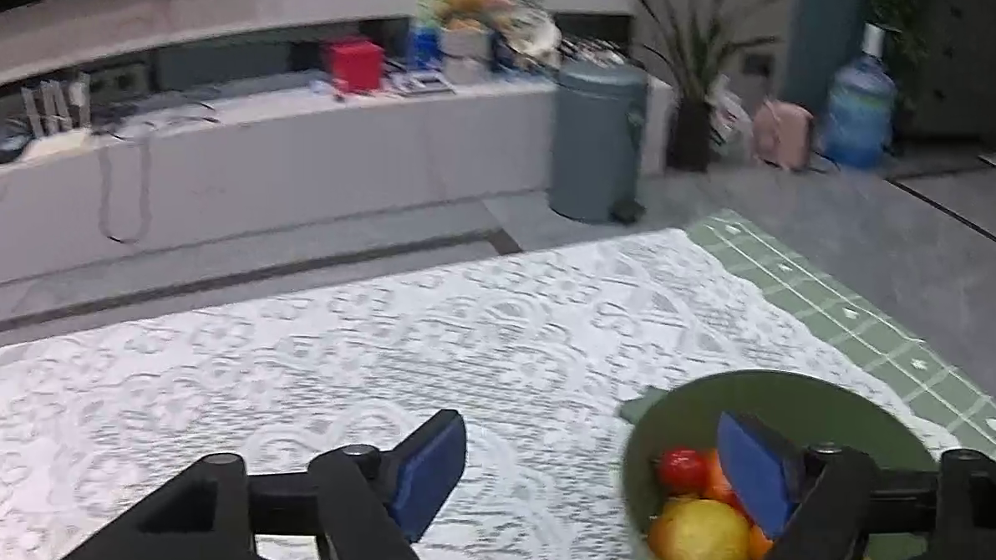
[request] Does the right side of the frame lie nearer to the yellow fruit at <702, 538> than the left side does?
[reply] yes
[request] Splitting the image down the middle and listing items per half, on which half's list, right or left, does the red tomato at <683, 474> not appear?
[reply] left
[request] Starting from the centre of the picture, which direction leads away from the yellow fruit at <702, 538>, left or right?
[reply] left
